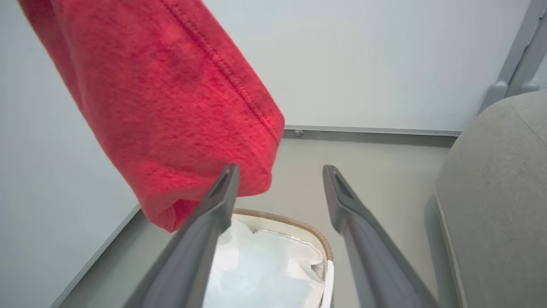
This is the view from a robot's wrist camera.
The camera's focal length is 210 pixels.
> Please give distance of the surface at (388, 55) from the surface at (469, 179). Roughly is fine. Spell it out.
thirty-seven centimetres
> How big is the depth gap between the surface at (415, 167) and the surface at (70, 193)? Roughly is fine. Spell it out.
eighteen centimetres
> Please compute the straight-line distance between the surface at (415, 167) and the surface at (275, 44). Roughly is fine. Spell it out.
fifty-six centimetres
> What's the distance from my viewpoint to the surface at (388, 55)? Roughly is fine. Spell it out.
fifty-four centimetres
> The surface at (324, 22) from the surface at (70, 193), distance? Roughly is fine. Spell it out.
seventy-four centimetres
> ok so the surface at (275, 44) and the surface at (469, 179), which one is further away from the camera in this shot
the surface at (275, 44)
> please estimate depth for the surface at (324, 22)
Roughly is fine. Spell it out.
fifty-four centimetres
